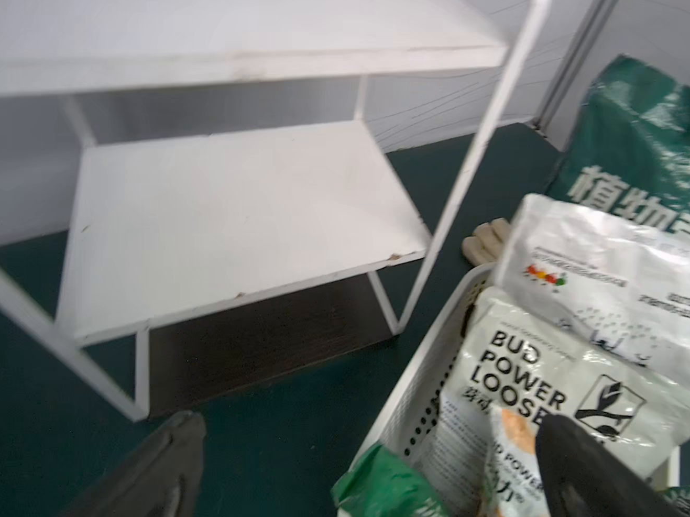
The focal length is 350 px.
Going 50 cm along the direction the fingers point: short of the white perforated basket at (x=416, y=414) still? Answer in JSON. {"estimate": false}
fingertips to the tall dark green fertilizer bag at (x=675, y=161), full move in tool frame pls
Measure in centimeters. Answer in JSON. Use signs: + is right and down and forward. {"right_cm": 21.6, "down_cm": -1.9, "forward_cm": 18.2}
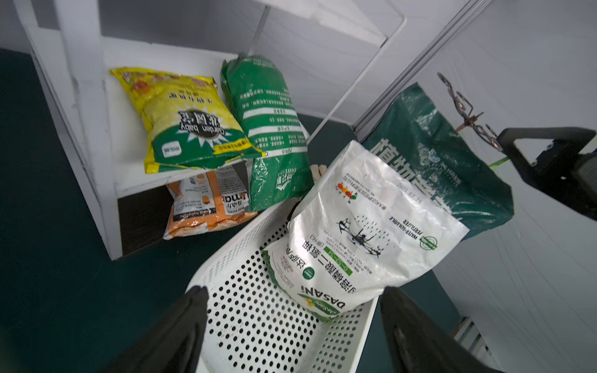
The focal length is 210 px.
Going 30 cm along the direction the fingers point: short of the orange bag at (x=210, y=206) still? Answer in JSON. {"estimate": false}
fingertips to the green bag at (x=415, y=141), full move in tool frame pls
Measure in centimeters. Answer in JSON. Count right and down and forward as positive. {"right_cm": 16.7, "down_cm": -0.2, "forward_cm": 21.9}
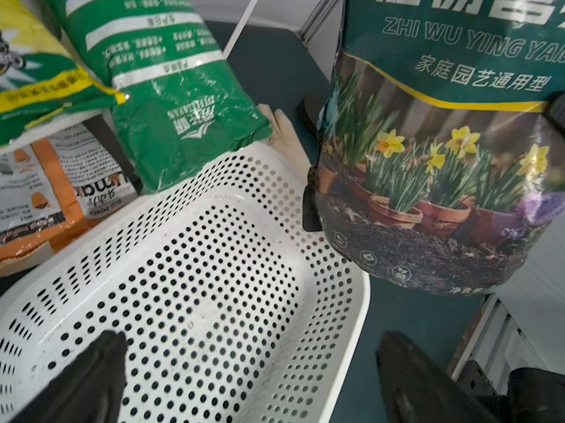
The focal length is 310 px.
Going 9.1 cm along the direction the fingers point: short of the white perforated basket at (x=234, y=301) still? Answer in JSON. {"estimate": true}
